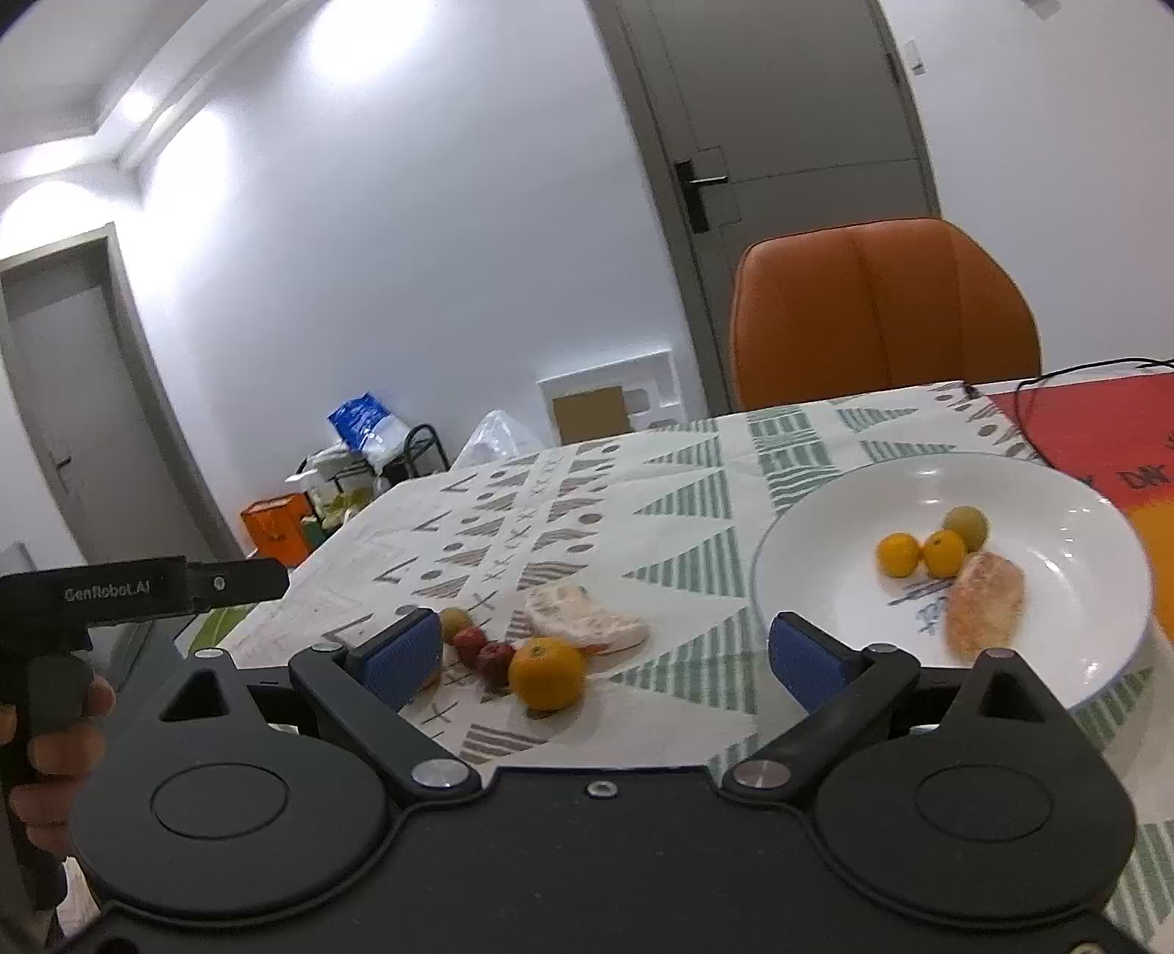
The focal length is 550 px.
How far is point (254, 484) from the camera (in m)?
2.350
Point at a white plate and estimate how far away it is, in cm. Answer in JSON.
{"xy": [858, 614], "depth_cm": 24.9}
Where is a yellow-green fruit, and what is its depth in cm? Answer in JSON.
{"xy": [968, 521], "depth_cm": 24.6}
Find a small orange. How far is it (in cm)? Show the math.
Location: (548, 671)
Endpoints: (508, 674), (585, 674)
Size in pixels = 585 - 508 = 77 px
True size: about 3.8 cm
Depth = focal length * true size / size in pixels = 550 * 3.8 / 77 = 27.1 cm
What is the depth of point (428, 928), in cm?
3.4
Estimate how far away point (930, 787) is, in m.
0.048
